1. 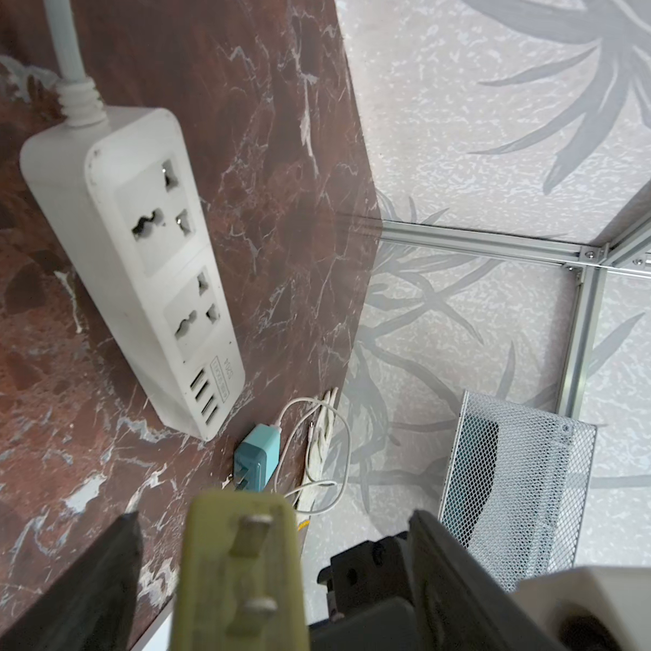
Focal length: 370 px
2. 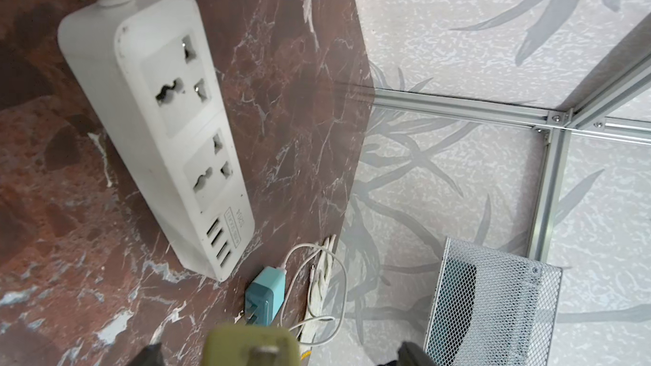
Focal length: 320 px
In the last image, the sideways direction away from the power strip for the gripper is right.
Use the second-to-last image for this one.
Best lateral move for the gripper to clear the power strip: right.
